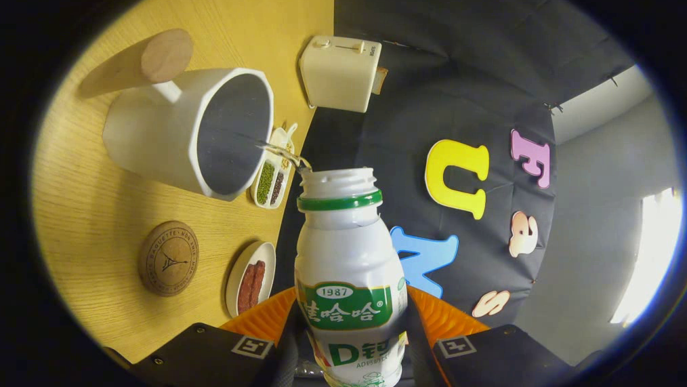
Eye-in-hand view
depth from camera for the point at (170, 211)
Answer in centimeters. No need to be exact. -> I'd estimate 16 centimeters.
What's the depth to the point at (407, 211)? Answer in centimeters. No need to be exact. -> Maybe 70 centimeters.
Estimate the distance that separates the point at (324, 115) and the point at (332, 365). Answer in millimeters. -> Straight line: 760 millimeters.
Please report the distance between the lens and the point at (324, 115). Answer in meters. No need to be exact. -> Depth: 0.72 meters.
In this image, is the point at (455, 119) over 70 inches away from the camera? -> No.
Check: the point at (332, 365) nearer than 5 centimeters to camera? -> No.
